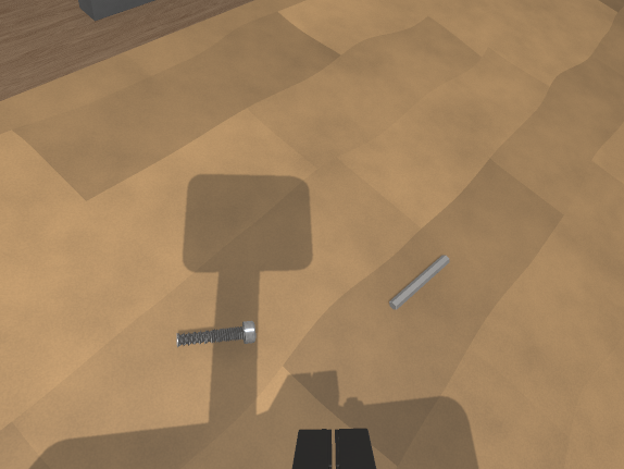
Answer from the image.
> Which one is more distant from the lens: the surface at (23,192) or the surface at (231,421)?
the surface at (23,192)
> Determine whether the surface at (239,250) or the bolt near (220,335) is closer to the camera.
the bolt near (220,335)
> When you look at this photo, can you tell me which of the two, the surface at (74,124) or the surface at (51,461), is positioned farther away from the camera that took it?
the surface at (74,124)
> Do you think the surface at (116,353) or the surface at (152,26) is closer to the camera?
the surface at (116,353)
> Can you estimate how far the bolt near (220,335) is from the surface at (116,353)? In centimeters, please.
around 4.1 centimeters
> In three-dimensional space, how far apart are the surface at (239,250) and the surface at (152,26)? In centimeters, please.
around 151.4 centimeters
